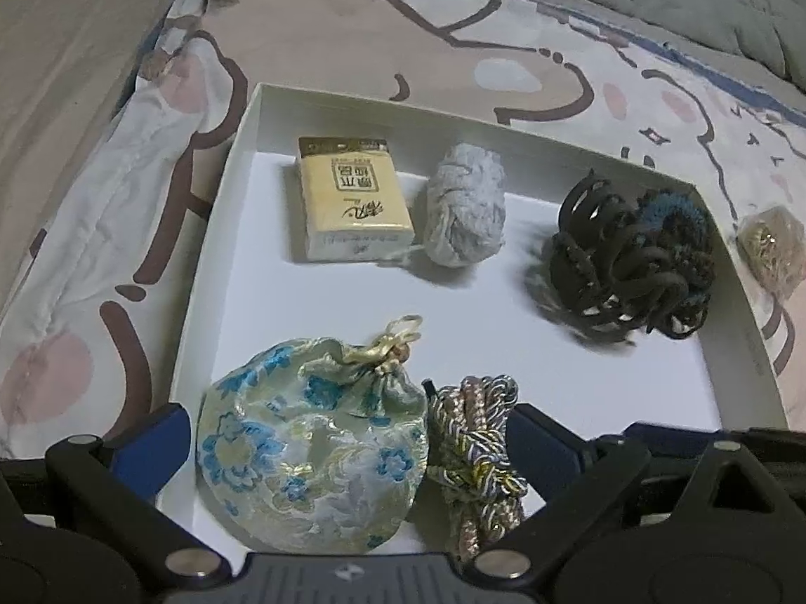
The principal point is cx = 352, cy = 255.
in camera coordinates (x right, y down, z forward), what is the position of the grey yarn ball? use cm.
(5.7, -4.3, 26.0)
Can you work out the 3D position of the small gold packet relative to the camera? Please use x right, y down, z forward and give the numbers in cm.
(35.7, -3.9, 33.1)
Measured from the camera, what are the coordinates of the floral drawstring pouch along x right, y down, z forward? Please use cm.
(-1.5, 6.0, 18.8)
